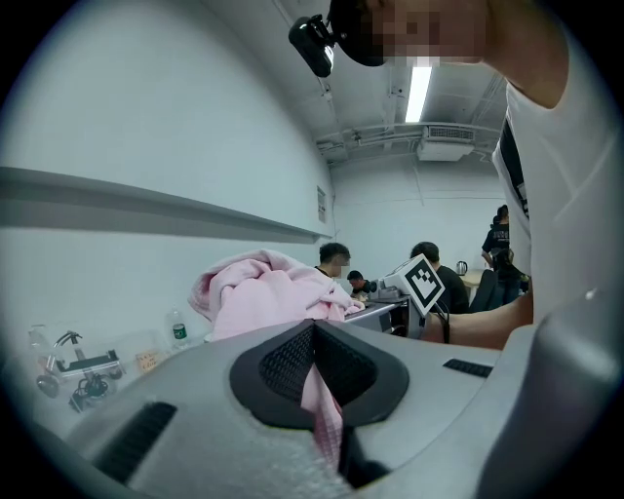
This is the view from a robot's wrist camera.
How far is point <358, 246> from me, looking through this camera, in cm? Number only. 275.4
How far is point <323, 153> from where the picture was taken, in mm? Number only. 2510
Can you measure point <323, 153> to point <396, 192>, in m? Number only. 1.566
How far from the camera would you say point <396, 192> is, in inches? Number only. 98.2
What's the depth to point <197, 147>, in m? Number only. 0.540
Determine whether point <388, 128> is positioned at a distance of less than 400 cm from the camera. Yes.
